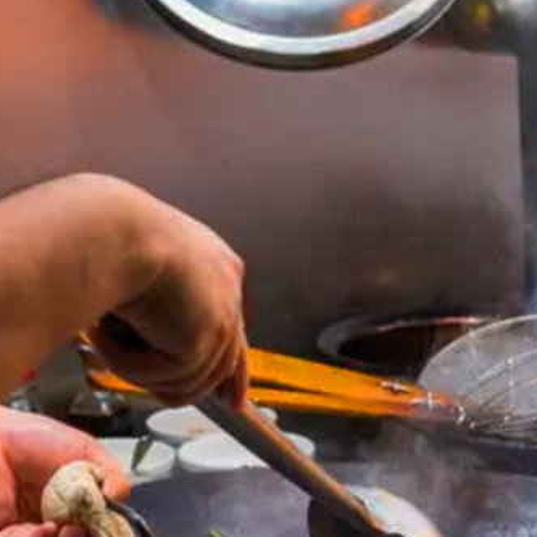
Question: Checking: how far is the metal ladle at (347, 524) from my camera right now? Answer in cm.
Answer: 169.6 cm.

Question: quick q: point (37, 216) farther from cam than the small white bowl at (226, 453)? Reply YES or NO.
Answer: NO.

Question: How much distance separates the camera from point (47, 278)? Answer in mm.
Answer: 1280 mm.

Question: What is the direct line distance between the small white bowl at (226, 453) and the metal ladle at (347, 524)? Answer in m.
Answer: 0.489 m.

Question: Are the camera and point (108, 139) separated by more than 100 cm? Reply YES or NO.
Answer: YES.

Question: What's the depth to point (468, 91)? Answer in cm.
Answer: 253.3 cm.

